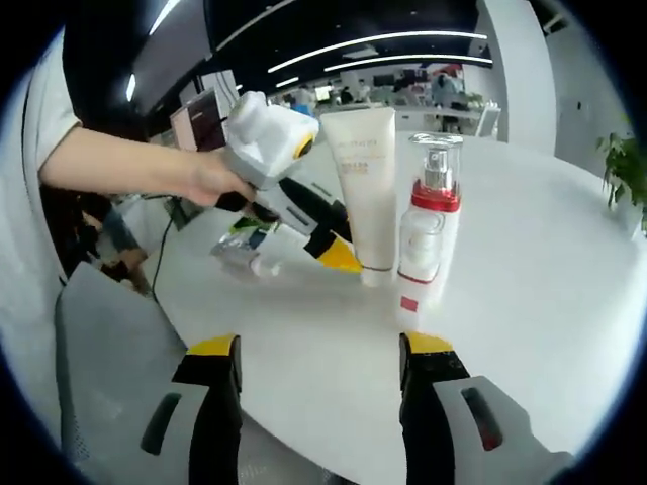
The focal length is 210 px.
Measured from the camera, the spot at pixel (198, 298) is 29.4 centimetres away.
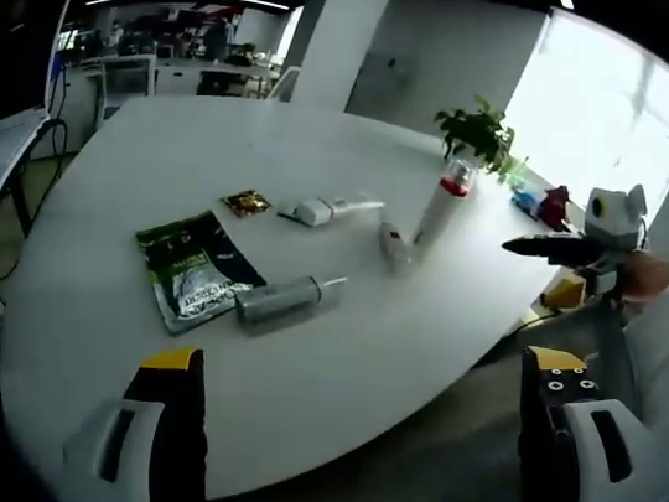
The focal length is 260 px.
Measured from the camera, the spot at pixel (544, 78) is 147.0 centimetres away.
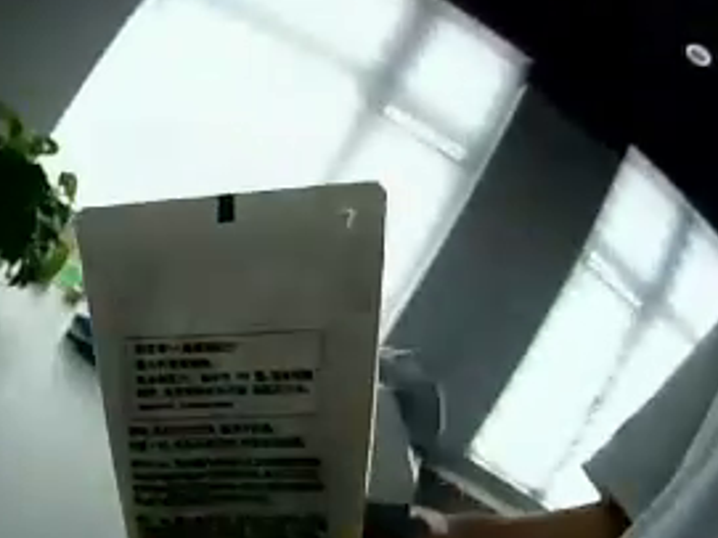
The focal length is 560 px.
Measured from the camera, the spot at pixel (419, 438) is 23.8 centimetres away.
